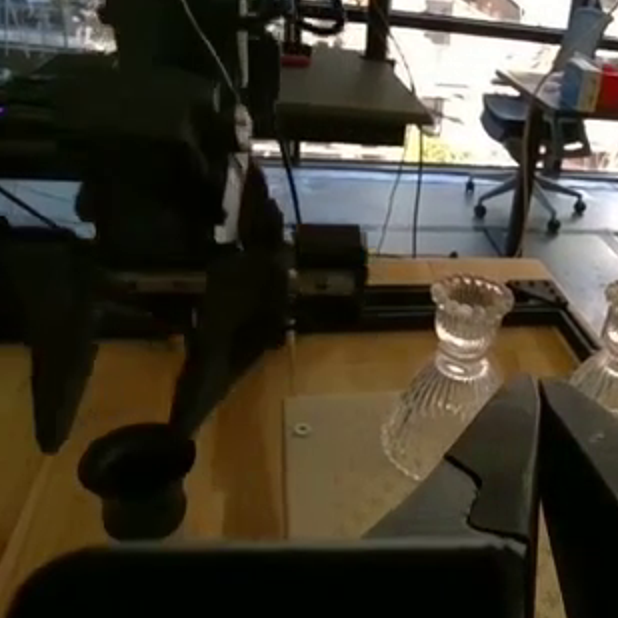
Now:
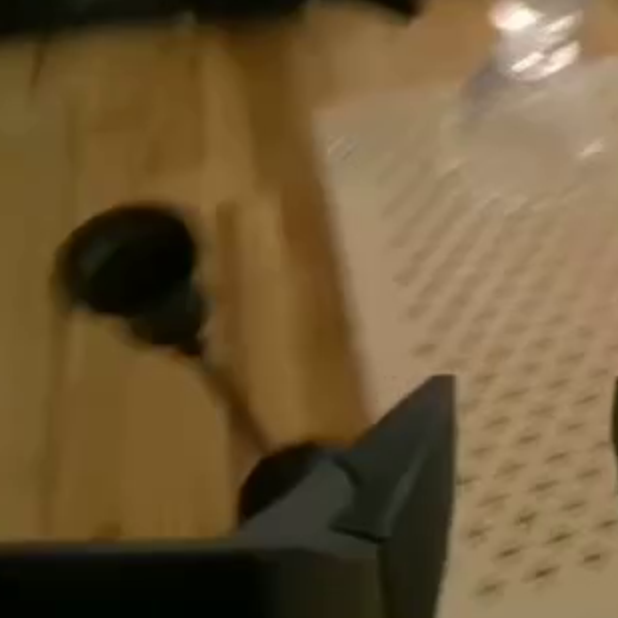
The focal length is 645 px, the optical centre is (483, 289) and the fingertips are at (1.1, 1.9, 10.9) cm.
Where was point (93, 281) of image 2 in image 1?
[105, 472]
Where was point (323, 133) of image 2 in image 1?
[288, 415]
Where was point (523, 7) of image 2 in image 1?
[453, 328]
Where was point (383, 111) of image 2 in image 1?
[339, 401]
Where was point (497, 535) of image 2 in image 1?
out of view
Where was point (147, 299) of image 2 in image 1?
[139, 493]
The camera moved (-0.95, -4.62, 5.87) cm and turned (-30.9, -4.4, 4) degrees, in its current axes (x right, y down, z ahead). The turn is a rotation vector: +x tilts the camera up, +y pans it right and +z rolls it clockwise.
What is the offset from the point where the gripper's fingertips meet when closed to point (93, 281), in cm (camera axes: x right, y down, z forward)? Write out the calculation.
In image 1: (105, 472)
Lens distortion: small
Without the rotation = (105, 472) rotated by (30.9, 4.4, -4) degrees = (175, 139)
Disparity in y = 139 - 281 = -142 px
Pixels from centre = 139 - 289 = -150 px
Depth = (focal length × move down - pixels from centre × move ahead) / disparity = (645 × (-4.62) - (-150) × 5.87) / (-142) = (-2979.9 - (-880.5)) / (-142) = -2099.4 / (-142) = 14.8 cm
Right of the camera ≈ -9.1 cm
Down from the camera ≈ -0.2 cm
From the fingertips = (right, down, depth) - fingertips = (-9.1, -0.2, 14.8) - (1.1, 1.9, 10.9) = (-10.2, -2.1, 3.9) cm
Between the fingers? no
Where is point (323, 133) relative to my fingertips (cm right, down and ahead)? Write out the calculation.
In image 1: (288, 415)
Lens distortion: small
Without the rotation = (288, 415) rotated by (30.9, 4.4, -4) degrees = (333, 70)
Disparity in y = 70 - 133 = -63 px
Pixels from centre = 70 - 289 = -219 px
Depth = (focal length × move down - pixels from centre × move ahead) / disparity = (645 × (-4.62) - (-219) × 5.87) / (-63) = (-2979.9 - (-1285.53)) / (-63) = -1694.37 / (-63) = 26.9 cm
Right of the camera = (x - centre x) × depth / focal length = (323 - 483) × 26.9 / 645 = -6.7 cm
Down from the camera = (y - centre y) × depth / focal length = (133 - 289) × 26.9 / 645 = -6.5 cm
From the fingertips = (right, down, depth) - fingertips = (-6.7, -6.5, 26.9) - (1.1, 1.9, 10.9) = (-7.8, -8.4, 16.0) cm
Between the fingers? no
